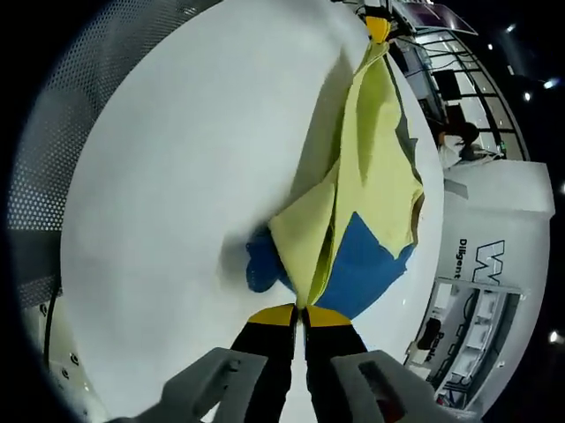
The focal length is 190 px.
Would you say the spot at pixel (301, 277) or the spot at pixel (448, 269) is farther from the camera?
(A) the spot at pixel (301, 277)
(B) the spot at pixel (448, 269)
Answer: (B) the spot at pixel (448, 269)
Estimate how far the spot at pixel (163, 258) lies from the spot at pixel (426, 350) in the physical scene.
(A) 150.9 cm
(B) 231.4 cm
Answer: (B) 231.4 cm
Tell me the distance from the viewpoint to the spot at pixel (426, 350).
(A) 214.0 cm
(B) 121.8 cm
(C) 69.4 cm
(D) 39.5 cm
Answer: (B) 121.8 cm
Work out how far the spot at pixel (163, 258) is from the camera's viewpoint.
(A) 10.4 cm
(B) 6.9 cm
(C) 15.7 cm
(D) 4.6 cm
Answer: (A) 10.4 cm
